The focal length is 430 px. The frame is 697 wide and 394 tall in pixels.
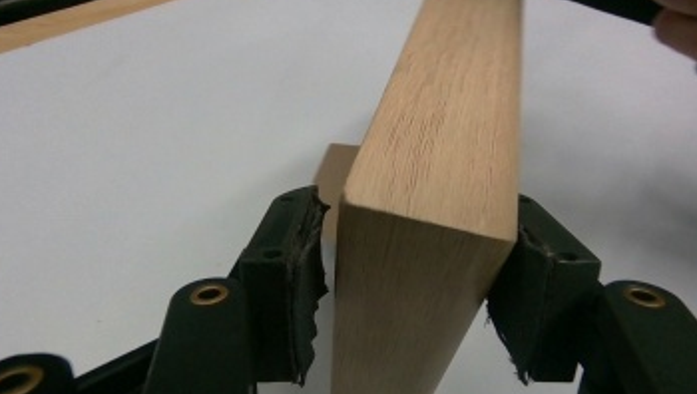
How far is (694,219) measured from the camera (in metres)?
0.23

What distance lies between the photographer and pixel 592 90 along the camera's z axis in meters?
0.32

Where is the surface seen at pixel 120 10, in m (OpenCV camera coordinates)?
(-0.218, -0.178, 0.420)

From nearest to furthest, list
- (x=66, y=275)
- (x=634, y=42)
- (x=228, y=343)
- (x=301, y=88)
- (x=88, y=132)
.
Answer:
1. (x=228, y=343)
2. (x=66, y=275)
3. (x=88, y=132)
4. (x=301, y=88)
5. (x=634, y=42)

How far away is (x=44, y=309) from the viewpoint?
0.597 ft

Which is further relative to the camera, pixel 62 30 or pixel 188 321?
pixel 62 30

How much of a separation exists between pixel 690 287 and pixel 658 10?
0.13 m

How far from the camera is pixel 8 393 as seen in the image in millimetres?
53

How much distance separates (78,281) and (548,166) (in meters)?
0.26

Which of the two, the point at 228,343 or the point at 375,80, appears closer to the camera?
the point at 228,343

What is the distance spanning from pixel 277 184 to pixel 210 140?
5.7 centimetres

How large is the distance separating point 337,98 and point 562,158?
151mm

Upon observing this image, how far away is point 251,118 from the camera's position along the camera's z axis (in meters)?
0.28

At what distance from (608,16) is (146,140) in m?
0.43

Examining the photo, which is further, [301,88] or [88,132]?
[301,88]

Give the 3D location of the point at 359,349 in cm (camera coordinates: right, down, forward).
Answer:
(0.2, 3.4, 9.5)

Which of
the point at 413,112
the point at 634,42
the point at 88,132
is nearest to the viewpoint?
the point at 413,112

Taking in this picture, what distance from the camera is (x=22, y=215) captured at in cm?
21.8

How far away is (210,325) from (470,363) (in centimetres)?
13.9

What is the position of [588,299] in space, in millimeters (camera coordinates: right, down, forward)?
(38, 16, 67)

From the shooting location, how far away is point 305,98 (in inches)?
11.70

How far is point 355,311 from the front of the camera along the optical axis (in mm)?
87

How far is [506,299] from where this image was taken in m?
0.08
